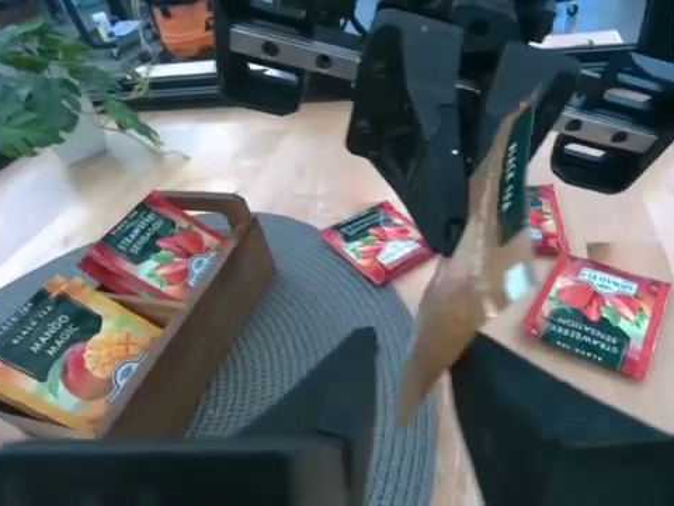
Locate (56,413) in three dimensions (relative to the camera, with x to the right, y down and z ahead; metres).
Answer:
(-0.131, 0.075, 0.219)

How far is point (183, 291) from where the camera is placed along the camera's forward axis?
268mm

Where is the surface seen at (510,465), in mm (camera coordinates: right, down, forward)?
(28, 34, 70)

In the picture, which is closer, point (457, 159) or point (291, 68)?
point (457, 159)

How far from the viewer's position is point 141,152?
540 millimetres

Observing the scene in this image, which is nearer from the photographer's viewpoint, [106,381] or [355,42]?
[355,42]

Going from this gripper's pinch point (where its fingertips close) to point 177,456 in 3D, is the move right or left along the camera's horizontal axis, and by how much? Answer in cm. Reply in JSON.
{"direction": "left", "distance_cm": 3.0}

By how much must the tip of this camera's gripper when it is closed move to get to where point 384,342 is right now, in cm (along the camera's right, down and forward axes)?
(1.1, 3.3, 16.3)

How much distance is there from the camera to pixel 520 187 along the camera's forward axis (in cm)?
8.4

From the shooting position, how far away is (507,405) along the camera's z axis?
2.74 inches

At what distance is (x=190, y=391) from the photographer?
0.839 feet

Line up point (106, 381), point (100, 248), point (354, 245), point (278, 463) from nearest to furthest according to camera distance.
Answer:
1. point (278, 463)
2. point (106, 381)
3. point (100, 248)
4. point (354, 245)

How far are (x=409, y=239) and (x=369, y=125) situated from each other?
0.163 metres

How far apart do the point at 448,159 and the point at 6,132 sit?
463mm

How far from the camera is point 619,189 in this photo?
0.635ft

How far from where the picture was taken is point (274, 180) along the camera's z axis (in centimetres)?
44.0

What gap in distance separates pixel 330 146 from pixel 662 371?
0.347m

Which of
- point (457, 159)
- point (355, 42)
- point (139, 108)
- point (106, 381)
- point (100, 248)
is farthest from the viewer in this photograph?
point (139, 108)

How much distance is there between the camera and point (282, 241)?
36.4cm

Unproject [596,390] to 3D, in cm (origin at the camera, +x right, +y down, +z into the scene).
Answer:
(13.3, 7.0, 22.4)

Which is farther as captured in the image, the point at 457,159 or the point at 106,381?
the point at 106,381

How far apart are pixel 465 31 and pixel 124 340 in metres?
0.223

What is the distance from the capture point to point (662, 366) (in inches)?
8.85

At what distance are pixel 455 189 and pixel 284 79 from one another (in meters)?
0.087

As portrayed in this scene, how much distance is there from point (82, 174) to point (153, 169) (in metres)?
0.086

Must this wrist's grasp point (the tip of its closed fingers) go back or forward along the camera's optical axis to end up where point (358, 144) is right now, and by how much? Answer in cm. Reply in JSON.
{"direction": "forward", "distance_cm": 7.7}

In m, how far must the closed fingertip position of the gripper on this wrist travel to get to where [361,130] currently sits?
0.100
